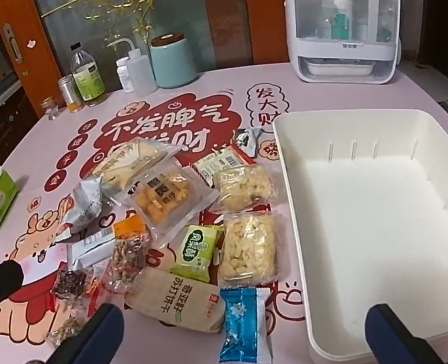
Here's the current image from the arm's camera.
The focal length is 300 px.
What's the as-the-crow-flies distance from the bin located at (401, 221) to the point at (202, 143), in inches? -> About 14.0 in
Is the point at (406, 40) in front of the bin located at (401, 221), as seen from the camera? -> No
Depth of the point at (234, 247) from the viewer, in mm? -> About 318 mm
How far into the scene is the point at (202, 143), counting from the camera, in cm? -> About 52.8 cm
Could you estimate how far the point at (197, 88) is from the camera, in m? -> About 0.720 m
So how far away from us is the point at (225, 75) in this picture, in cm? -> About 75.5 cm
